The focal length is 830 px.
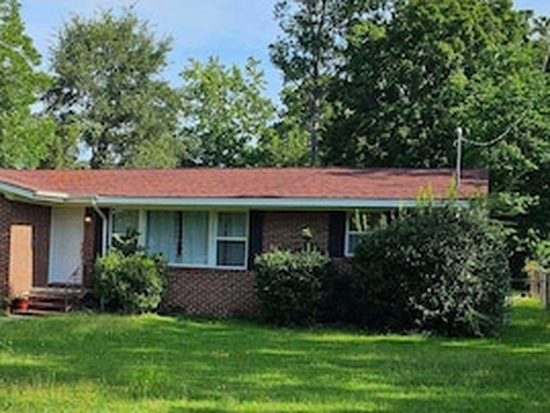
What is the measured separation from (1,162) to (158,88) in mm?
14747

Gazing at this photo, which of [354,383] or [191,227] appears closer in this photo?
[354,383]

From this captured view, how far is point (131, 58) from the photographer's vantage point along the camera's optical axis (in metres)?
48.3

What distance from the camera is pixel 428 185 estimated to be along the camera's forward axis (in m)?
19.7

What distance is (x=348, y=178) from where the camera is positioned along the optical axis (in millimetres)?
20781

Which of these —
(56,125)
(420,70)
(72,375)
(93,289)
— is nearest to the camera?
(72,375)

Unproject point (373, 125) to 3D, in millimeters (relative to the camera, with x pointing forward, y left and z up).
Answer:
(33513, -3677, 3127)

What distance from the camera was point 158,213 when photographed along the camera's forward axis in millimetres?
19573

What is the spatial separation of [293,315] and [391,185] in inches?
176

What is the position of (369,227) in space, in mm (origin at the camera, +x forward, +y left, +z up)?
(18525, -1964, -476)

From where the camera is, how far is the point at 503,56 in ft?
107

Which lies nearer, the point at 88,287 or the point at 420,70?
the point at 88,287

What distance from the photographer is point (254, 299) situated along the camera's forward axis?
61.5 feet

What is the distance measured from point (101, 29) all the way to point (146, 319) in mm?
34047

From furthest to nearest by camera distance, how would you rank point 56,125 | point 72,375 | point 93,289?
point 56,125, point 93,289, point 72,375

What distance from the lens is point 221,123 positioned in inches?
1756

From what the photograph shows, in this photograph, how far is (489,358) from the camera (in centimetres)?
1279

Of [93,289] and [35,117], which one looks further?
[35,117]

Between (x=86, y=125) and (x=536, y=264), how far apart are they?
2621cm

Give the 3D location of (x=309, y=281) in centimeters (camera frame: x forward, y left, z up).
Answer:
(1718, -66, -153)

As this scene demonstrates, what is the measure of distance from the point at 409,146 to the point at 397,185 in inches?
511

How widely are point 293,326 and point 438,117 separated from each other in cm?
1701

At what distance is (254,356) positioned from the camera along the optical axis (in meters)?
12.0
